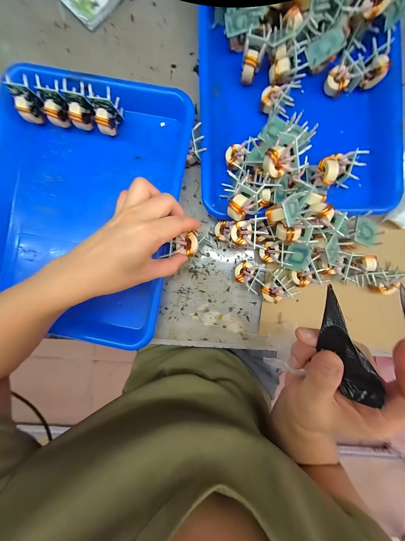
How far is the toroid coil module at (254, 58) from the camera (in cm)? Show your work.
Endpoints: (263, 24), (246, 85)
Actual size ~ 8.1 cm
Size in pixels = sqrt((263 - 246)**2 + (85 - 24)**2) = 63 px
Focal length ~ 180 px
Distance = focal length * actual size / size in pixels = 180 * 8.1 / 63 = 23.1 cm
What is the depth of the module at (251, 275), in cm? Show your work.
Endpoints: (235, 267), (265, 283)
Actual size ~ 4.7 cm
Size in pixels = sqrt((265 - 235)**2 + (283 - 267)**2) = 34 px
Distance = focal length * actual size / size in pixels = 180 * 4.7 / 34 = 24.9 cm
